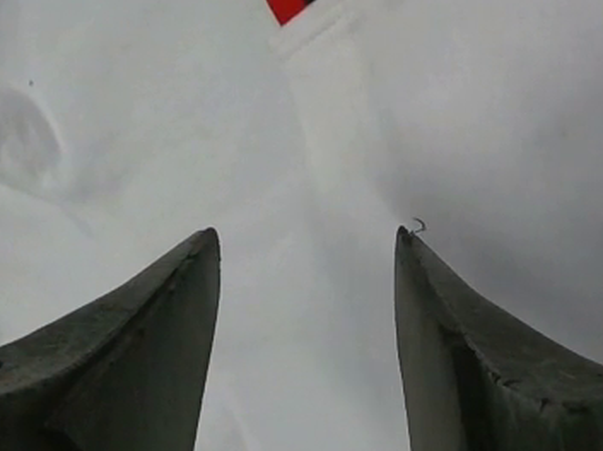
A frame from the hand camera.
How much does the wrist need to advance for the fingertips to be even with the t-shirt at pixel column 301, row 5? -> 0.076 m
